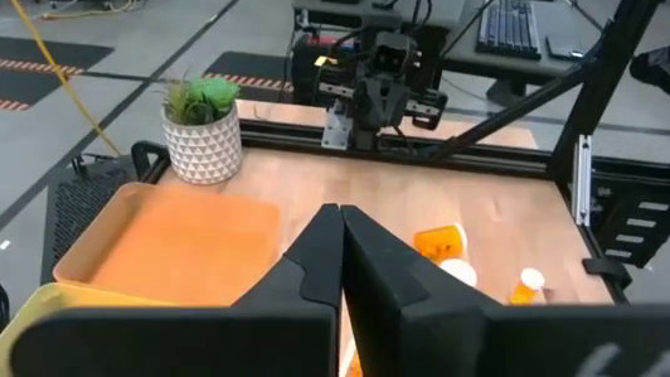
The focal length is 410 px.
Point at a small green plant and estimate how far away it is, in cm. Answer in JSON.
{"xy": [198, 98], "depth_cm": 66.5}
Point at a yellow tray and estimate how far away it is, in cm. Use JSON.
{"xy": [58, 295], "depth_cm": 49.1}
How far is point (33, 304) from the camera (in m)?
0.468
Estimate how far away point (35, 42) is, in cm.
332.3
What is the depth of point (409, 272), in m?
0.068
